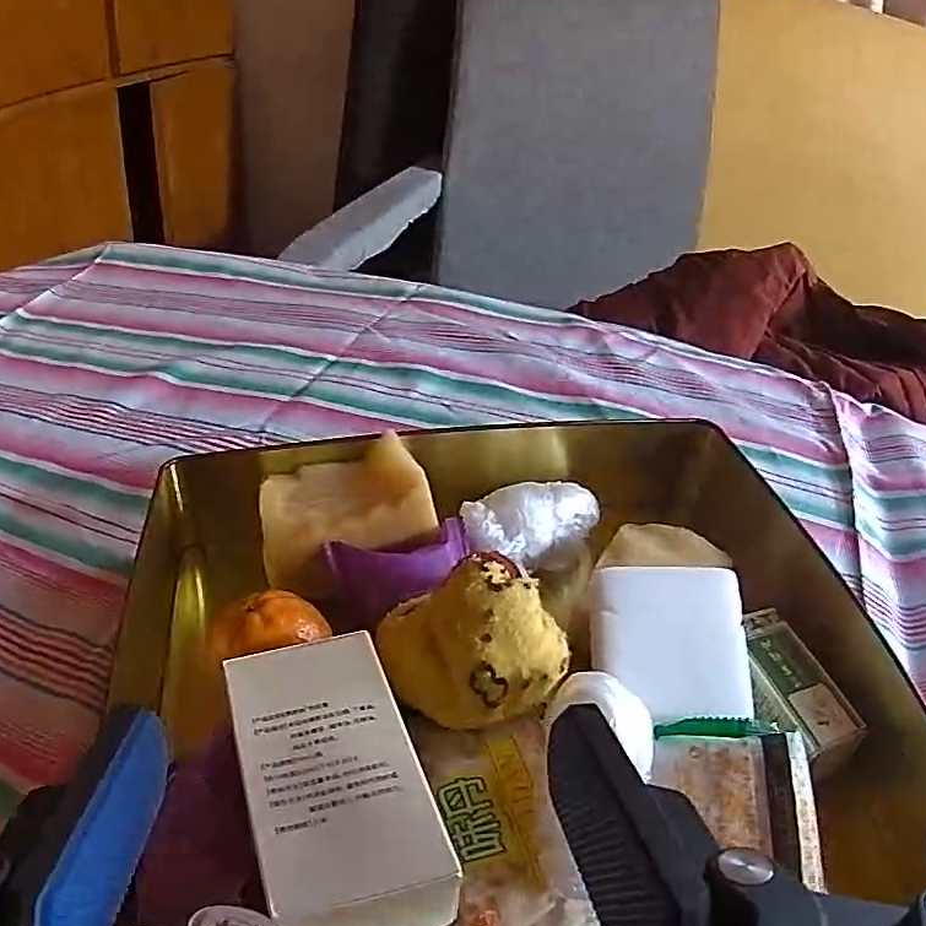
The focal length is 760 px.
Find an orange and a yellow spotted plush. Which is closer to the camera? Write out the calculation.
Orange: pixel (267, 622), depth ≈ 26.5 cm
Yellow spotted plush: pixel (470, 645), depth ≈ 23.4 cm
Compare the depths: 23.4 < 26.5
Closer: yellow spotted plush
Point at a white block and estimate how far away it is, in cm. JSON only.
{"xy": [666, 639], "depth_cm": 24.4}
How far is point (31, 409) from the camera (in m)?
0.49
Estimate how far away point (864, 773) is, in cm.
23.4
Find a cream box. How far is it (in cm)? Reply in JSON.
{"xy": [342, 778], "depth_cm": 20.3}
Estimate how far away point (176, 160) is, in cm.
115.8
